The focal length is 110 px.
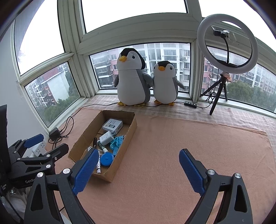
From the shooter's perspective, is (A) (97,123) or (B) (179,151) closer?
(B) (179,151)

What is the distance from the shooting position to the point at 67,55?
47.7 centimetres

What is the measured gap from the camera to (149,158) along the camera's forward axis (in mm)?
327

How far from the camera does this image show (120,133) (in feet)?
1.380

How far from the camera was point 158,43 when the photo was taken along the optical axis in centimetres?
43.4

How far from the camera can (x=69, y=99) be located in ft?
2.102

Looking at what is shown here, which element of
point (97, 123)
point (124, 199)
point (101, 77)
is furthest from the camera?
point (101, 77)

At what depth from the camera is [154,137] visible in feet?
1.285

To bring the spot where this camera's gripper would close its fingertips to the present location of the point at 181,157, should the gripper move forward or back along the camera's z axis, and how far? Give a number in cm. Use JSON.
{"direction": "back", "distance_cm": 2.8}

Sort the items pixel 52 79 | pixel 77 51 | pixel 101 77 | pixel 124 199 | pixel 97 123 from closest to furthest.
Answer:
1. pixel 124 199
2. pixel 97 123
3. pixel 52 79
4. pixel 77 51
5. pixel 101 77

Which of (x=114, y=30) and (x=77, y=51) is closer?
(x=114, y=30)

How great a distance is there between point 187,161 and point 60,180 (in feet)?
0.362

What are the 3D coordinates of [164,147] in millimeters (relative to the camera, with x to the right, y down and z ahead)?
(89, 96, 352)

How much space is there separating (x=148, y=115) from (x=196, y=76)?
0.307 m

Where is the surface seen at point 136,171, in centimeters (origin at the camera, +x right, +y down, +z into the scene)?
(-0.7, 16.0, 29.8)

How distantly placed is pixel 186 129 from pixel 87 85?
715mm

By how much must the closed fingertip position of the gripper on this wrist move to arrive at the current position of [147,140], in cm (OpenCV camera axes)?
(3.2, 4.1, 25.6)

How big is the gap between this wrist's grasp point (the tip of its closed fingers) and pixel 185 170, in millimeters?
62

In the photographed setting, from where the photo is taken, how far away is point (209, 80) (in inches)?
17.83

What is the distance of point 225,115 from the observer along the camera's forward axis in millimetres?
414

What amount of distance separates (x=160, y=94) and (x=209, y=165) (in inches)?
14.84

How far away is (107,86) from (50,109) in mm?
448

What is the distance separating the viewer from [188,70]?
479 mm

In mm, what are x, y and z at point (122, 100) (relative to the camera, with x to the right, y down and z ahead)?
(-84, -102, 562)

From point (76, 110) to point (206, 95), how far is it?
0.822m

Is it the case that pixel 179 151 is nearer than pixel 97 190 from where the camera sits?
No

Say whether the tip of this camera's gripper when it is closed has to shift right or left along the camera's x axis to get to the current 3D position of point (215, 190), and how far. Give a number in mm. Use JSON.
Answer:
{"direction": "right", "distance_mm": 52}
